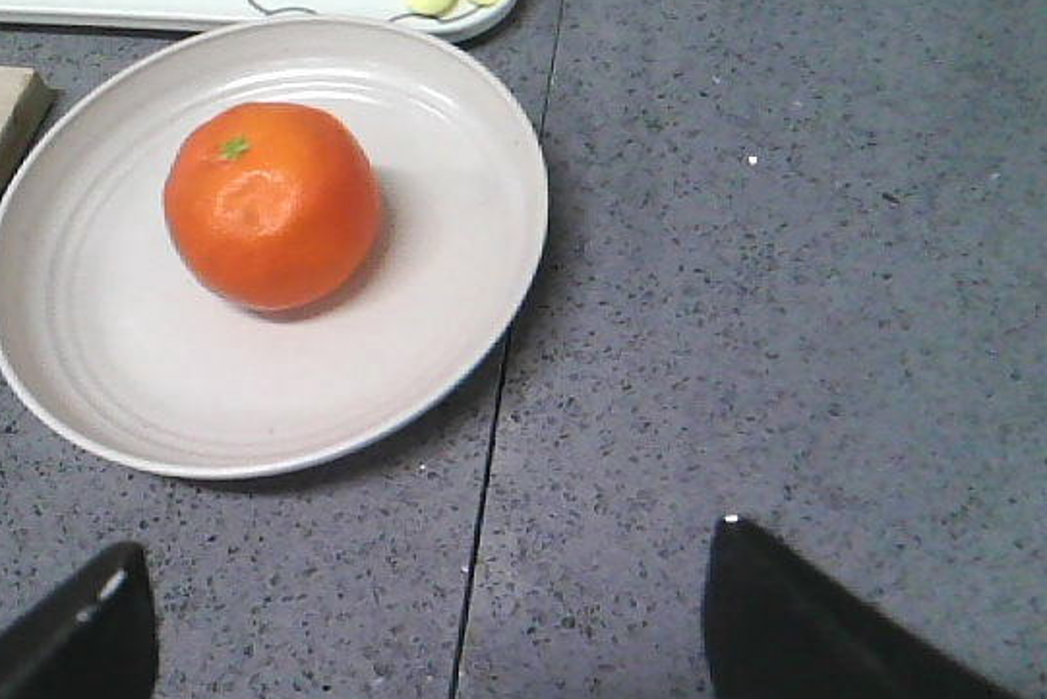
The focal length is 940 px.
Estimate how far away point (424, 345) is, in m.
0.31
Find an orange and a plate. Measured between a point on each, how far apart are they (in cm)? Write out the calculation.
Orange: pixel (269, 184), depth ≈ 28.9 cm
Plate: pixel (163, 378), depth ≈ 32.3 cm
Difference in the image plane ≈ 7.3 cm
Depth difference = 32.3 - 28.9 = 3.4 cm
Total distance = √(difference in the image plane² + depth difference²) = √(7.3² + 3.4²) = 8.1 cm
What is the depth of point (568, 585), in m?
0.27
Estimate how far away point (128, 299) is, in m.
0.34
